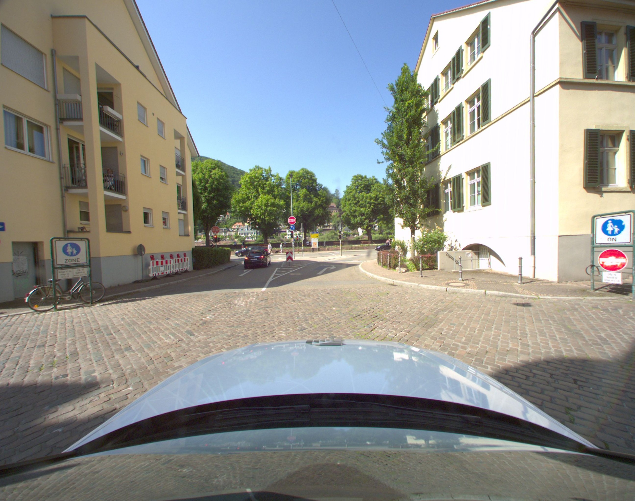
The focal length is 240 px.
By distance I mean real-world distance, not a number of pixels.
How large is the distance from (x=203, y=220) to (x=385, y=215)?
36483 mm

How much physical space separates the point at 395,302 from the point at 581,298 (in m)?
4.83

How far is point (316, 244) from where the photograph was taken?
142 ft

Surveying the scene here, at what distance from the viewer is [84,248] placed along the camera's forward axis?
25.2 ft

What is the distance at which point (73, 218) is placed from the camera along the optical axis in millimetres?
10253

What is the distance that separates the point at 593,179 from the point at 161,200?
64.5 feet

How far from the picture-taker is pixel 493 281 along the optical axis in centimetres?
818

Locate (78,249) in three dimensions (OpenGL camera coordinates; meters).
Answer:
(-7.75, -0.02, -7.55)

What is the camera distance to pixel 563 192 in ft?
25.4

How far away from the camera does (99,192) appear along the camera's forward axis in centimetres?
1004

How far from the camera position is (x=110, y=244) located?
10549mm

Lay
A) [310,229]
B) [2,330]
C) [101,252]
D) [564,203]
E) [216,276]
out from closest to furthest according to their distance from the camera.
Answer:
[2,330], [564,203], [101,252], [216,276], [310,229]

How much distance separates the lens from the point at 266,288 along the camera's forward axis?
30.4 feet

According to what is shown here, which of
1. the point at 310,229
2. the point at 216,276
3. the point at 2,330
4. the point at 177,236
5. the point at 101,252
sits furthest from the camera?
the point at 310,229

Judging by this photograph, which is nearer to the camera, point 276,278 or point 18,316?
point 18,316

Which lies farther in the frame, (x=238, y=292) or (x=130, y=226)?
(x=130, y=226)

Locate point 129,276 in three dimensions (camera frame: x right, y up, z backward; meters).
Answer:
(-9.42, -1.35, -11.65)

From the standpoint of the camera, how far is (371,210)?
4791 centimetres

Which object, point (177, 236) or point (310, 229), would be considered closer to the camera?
point (177, 236)

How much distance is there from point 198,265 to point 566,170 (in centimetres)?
2050

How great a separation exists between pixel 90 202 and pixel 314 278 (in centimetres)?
1010

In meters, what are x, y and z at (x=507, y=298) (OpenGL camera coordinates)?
(5.18, -1.35, -6.62)

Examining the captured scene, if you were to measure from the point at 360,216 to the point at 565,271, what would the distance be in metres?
40.5
